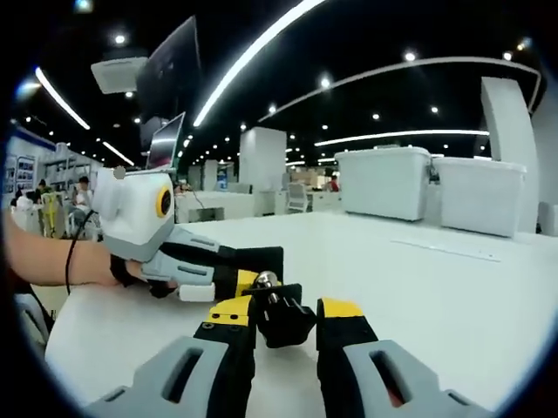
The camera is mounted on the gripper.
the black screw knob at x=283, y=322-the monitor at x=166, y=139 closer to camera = the black screw knob
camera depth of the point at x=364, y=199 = 748 millimetres
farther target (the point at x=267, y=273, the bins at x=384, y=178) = the bins at x=384, y=178
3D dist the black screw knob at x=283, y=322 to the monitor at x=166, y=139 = 841 millimetres
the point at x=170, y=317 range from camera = 123 millimetres
